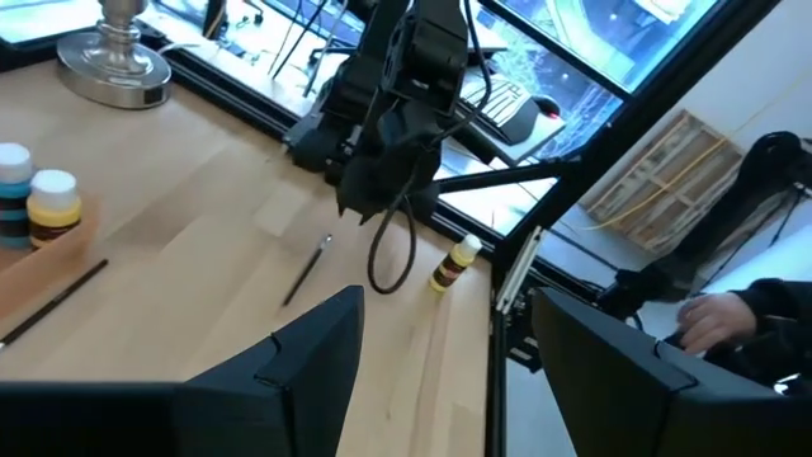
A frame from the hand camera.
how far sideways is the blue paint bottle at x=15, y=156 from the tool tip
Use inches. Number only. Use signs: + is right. -12.7
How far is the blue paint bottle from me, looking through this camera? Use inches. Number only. 12.7
